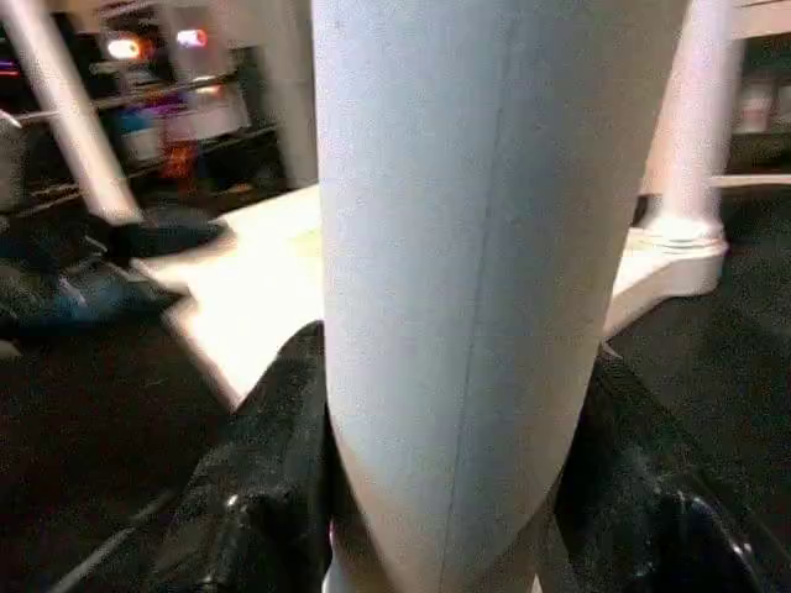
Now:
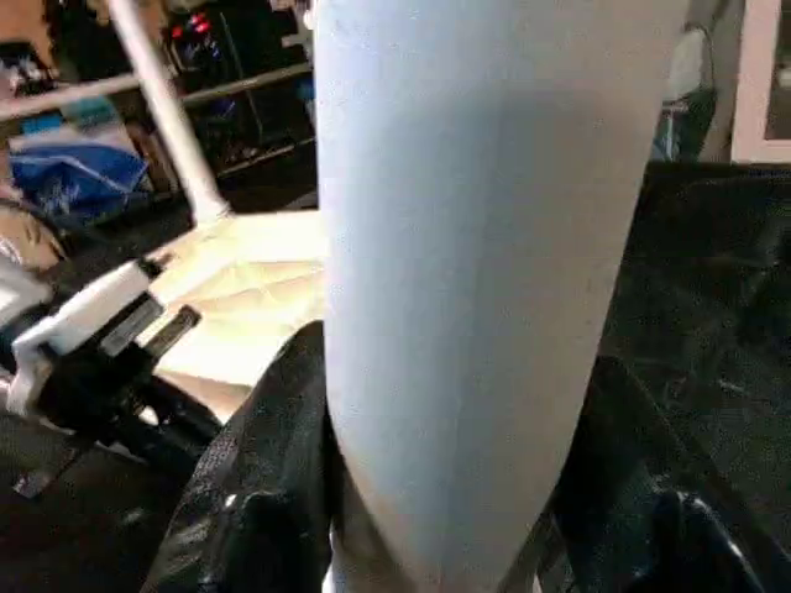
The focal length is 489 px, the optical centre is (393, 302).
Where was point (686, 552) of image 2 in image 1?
on the gripper
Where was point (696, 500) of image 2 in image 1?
on the gripper
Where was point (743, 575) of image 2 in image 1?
on the gripper
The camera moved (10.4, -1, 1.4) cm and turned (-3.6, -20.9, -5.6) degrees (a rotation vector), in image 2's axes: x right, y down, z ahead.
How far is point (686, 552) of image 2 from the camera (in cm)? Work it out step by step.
Same point in image 1: it moves with the camera, so can't triangulate
Depth ≈ 5.5 cm
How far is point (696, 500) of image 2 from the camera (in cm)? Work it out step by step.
Same point in image 1: it moves with the camera, so can't triangulate
Depth ≈ 5.4 cm
